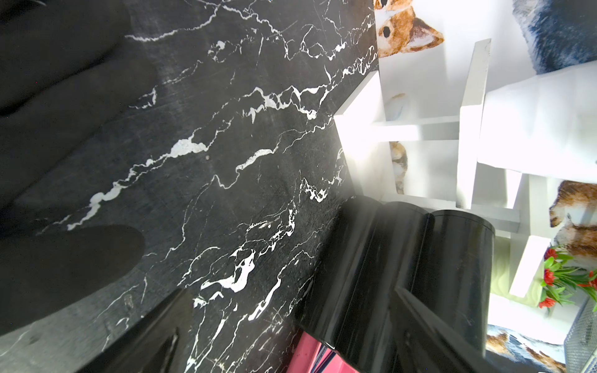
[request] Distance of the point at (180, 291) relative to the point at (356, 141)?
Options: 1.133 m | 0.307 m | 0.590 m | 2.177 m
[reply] 0.307 m
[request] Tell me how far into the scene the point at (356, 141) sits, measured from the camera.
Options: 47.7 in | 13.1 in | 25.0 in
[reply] 13.1 in
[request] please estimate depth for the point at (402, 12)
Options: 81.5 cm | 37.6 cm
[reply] 37.6 cm
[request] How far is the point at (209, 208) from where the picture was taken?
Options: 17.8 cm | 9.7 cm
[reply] 17.8 cm
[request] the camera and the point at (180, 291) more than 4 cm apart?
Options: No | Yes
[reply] Yes
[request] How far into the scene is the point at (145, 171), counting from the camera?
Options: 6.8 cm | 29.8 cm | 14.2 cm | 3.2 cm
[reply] 14.2 cm
